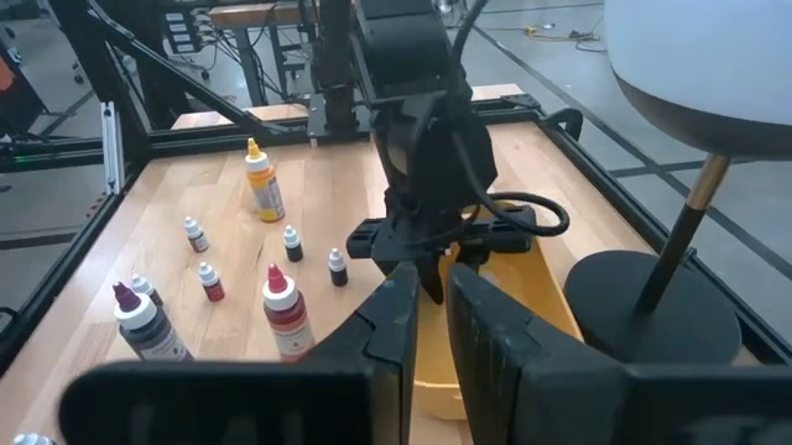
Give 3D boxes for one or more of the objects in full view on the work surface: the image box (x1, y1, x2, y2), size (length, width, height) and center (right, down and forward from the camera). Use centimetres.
red paint bottle: [199, 262, 225, 302]; [2.0, 1.8, 3.7]; [-20.4, 6.9, 44.4] cm

